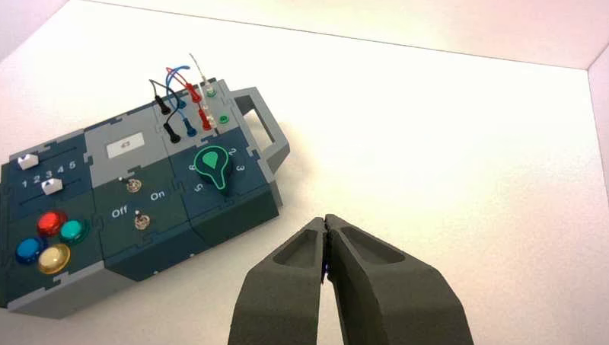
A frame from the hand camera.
**Question:** point (336,106) or point (388,301) nearer to camera
**Answer:** Point (388,301).

**Question:** What is the depth value of point (541,78), in inches?
**Answer:** About 21.6 inches.

**Question:** Could you estimate how far point (202,7) is from the camera, in inches?
**Answer:** About 27.0 inches.

**Question:** How far would I have to move to get from point (202,7) to point (388,301) in a straight line, in inches?
**Answer:** About 29.9 inches.

